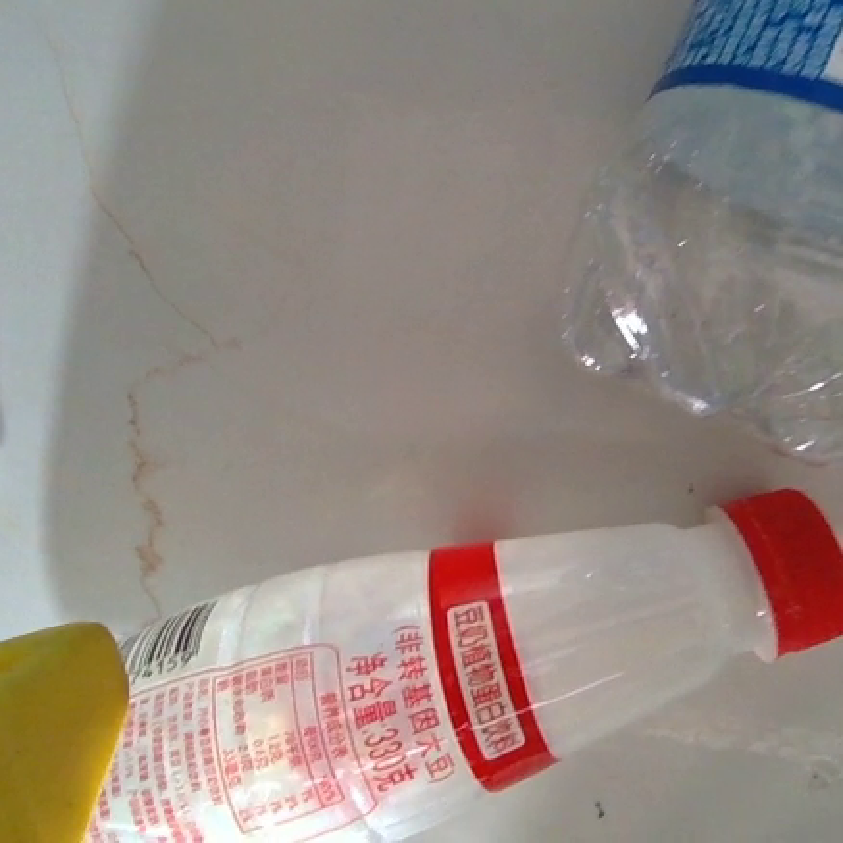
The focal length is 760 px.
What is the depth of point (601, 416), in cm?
16.7
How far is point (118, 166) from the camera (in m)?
0.177
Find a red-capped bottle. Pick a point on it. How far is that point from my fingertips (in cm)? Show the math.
Where the fingertips would meet: pixel (498, 661), depth ≈ 9.4 cm
Red-capped bottle: pixel (503, 661), depth ≈ 12.9 cm
Forward = object depth - fingertip depth = 12.9 - 9.4 = 3.5 cm
Right of the fingertips ≈ 0.1 cm
Down from the fingertips ≈ 1.3 cm
Total distance = sqrt(forward^2 + right^2 + down^2) = sqrt(3.5^2 + 0.1^2 + 1.3^2) = 3.7 cm
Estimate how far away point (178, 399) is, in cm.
17.9
